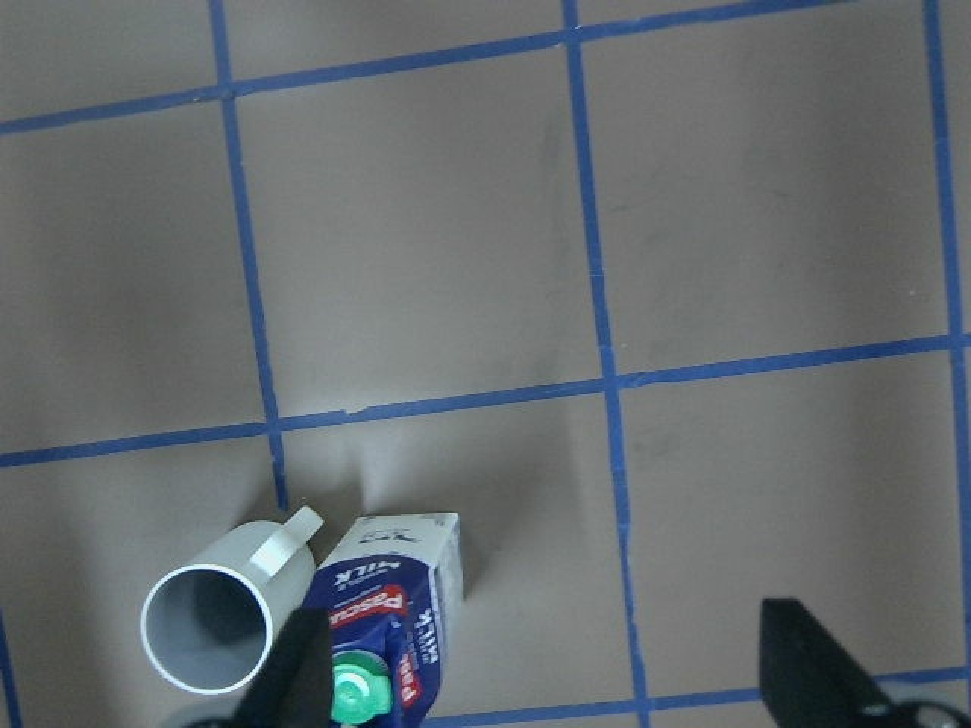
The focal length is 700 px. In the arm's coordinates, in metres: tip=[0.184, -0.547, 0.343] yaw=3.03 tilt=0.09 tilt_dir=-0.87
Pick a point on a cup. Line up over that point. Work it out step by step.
Cup: pixel (214, 615)
Where the gripper would land: (538, 430)
Gap right in the image ≈ -0.226 m
Gap up in the image ≈ -0.123 m
Image right, in the arm's axes = (cos(yaw), sin(yaw)) = (cos(3.03), sin(3.03)) = (-0.994, 0.111)
Image up, in the arm's axes = (-sin(yaw), cos(yaw)) = (-0.111, -0.994)
Move = gap right × image right + gap up × image up = -0.226 × (-0.994, 0.111) + (-0.123) × (-0.111, -0.994) = (0.238, 0.097) m
Target = tip + move = (0.184, -0.547) + (0.238, 0.097) = (0.422, -0.450) m
Distance to move = √(0.238² + 0.097²) = 0.257 m
Already lined up (within 0.02 m)? 0.257 ≥ 0.02, so no
